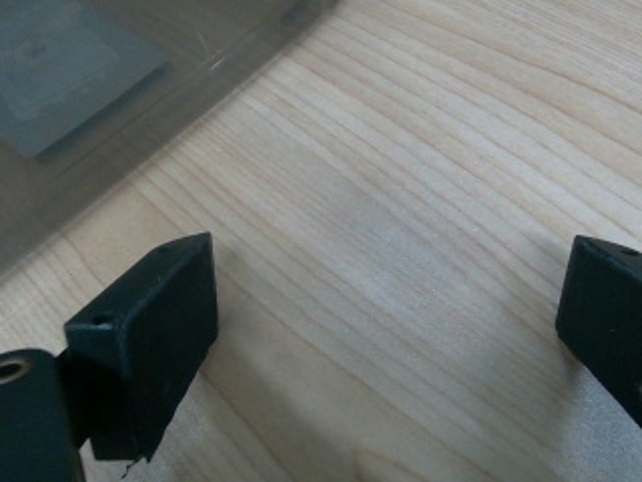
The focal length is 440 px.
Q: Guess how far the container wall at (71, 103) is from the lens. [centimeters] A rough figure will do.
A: 14
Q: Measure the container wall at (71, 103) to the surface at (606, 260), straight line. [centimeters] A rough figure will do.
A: 15
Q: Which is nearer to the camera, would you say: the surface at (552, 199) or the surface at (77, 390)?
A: surface at (77, 390)
